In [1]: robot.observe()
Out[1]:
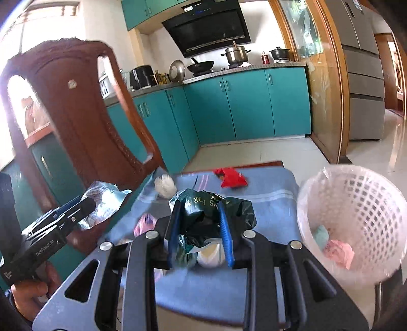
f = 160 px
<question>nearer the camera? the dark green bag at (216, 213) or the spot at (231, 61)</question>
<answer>The dark green bag at (216, 213)</answer>
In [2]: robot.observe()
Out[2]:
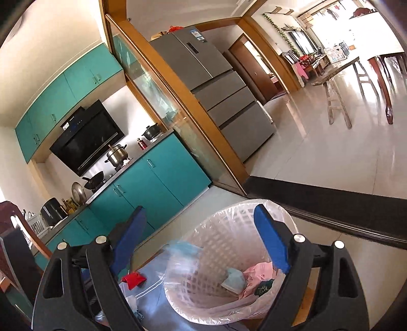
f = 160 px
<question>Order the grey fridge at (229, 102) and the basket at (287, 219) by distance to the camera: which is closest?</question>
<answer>The basket</answer>
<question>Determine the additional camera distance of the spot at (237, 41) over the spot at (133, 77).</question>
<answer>Roughly 1.73 m</answer>
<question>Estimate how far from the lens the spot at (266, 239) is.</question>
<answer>Roughly 0.09 m</answer>
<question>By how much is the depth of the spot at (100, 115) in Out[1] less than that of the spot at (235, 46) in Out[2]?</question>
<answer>3.00 m</answer>
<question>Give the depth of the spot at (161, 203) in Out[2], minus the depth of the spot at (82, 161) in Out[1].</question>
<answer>1.32 m</answer>
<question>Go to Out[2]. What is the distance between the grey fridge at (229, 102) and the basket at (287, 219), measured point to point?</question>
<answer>Roughly 1.62 m</answer>
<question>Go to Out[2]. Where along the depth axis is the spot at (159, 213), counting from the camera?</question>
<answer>Roughly 1.60 m</answer>
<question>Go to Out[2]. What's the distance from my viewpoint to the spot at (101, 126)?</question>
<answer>Roughly 1.60 m</answer>
